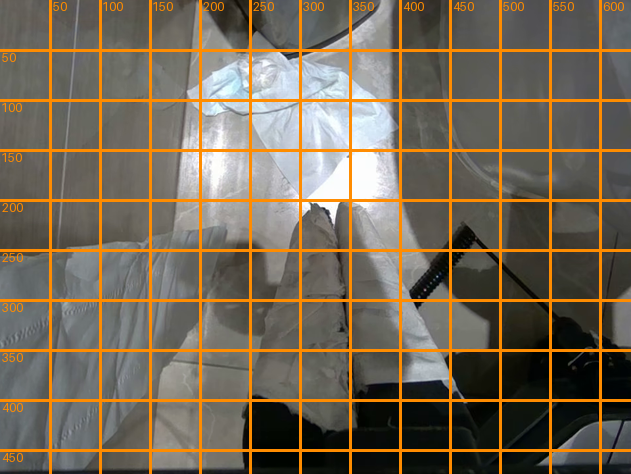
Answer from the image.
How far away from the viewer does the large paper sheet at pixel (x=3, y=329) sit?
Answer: 11.3 cm.
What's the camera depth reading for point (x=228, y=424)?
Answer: 61.9 cm.
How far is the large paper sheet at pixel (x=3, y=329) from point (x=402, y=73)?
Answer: 58.5 cm.
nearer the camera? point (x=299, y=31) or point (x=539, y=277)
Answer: Point (x=299, y=31).
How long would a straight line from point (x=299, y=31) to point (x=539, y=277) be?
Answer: 47.6 cm.
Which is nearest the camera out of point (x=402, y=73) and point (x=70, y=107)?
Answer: Point (x=70, y=107).
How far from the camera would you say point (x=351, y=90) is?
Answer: 59.1 cm.
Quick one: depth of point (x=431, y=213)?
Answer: 61.4 cm.
